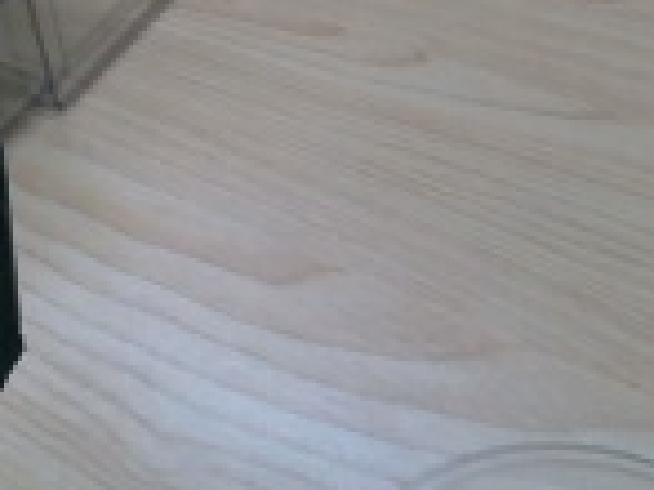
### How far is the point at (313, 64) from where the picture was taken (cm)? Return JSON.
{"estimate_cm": 32.9}

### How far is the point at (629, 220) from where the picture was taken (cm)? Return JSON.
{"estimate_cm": 28.4}

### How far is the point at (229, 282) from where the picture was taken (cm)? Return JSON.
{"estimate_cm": 27.0}

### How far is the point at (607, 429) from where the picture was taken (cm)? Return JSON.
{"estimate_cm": 24.1}

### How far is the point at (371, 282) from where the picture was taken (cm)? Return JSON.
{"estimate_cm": 27.0}

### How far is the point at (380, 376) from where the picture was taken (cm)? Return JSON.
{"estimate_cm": 25.1}

